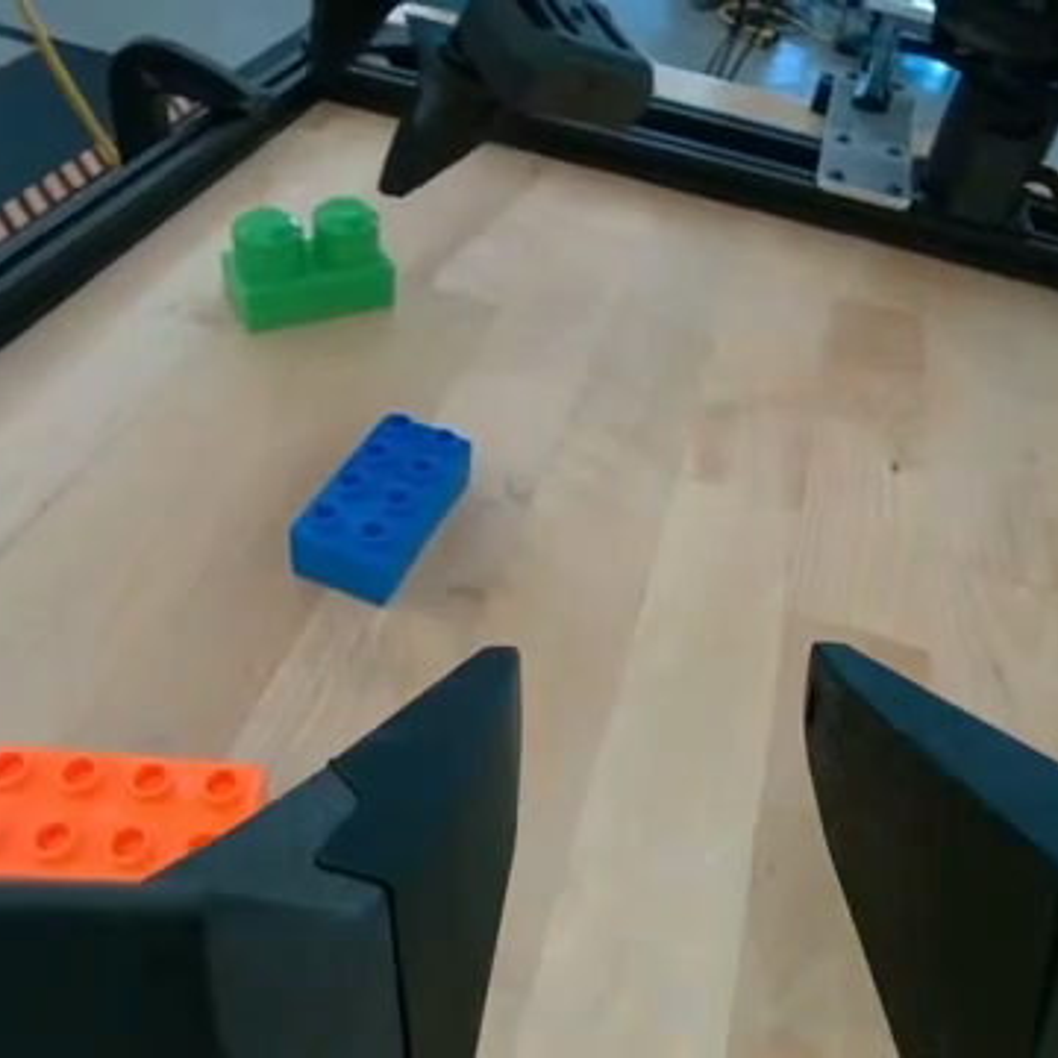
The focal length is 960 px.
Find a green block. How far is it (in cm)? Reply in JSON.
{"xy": [301, 277], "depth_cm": 37.6}
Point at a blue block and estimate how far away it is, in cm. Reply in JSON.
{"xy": [365, 527], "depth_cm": 28.6}
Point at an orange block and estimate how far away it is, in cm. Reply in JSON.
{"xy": [72, 818], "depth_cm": 21.2}
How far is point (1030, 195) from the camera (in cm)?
51.1
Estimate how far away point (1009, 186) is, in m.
0.485
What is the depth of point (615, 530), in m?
0.328
